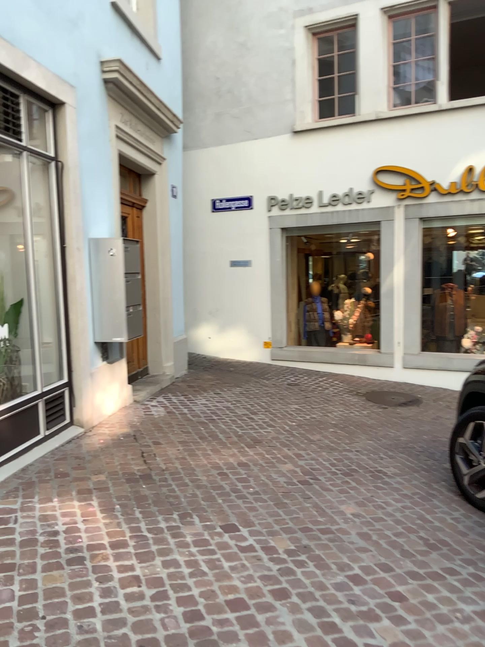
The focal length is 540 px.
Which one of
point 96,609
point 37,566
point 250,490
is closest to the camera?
point 96,609

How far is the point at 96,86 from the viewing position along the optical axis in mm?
4891

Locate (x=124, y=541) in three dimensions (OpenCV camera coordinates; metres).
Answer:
(-0.61, 1.11, 2.71)

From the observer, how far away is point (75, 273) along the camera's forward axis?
447cm

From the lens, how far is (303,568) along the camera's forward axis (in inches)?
103

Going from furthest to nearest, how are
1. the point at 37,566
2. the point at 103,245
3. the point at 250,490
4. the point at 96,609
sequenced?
the point at 103,245 → the point at 250,490 → the point at 37,566 → the point at 96,609

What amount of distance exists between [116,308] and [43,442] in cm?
135

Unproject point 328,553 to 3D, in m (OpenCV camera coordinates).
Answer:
(0.44, 1.21, 2.80)

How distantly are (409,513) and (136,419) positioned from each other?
254 centimetres

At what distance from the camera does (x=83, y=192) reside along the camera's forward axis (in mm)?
4613

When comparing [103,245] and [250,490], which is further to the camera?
[103,245]

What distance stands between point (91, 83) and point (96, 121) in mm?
318

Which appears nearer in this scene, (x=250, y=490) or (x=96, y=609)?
(x=96, y=609)

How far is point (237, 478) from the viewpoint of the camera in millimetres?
3707

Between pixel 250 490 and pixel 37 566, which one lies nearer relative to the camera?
pixel 37 566

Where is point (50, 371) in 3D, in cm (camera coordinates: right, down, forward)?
(-162, 42, 450)

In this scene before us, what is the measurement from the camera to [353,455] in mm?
4402

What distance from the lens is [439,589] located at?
101 inches

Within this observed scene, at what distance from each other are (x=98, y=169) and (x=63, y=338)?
165 centimetres

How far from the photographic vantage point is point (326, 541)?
115 inches

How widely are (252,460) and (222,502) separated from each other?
2.79 feet

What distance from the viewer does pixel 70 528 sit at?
2.82 meters

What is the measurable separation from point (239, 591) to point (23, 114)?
11.4ft
